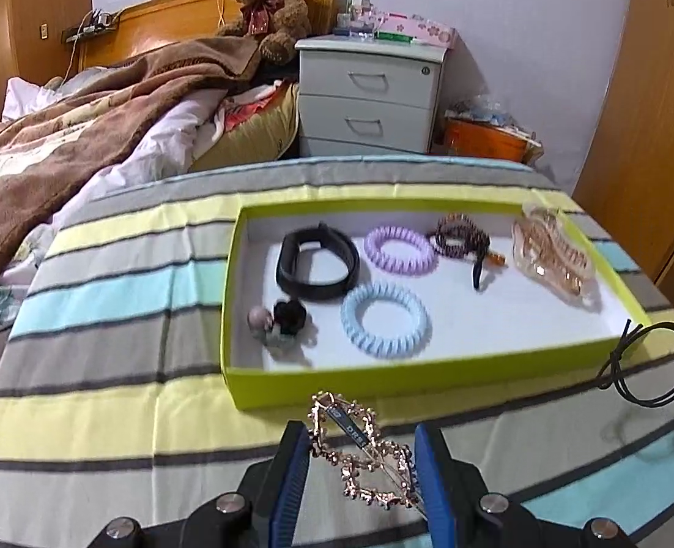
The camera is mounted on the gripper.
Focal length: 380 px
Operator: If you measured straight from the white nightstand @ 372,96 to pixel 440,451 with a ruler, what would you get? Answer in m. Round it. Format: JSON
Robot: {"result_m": 1.02}
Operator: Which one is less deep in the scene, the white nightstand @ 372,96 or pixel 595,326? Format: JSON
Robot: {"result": "pixel 595,326"}
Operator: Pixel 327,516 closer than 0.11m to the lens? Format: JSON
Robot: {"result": false}
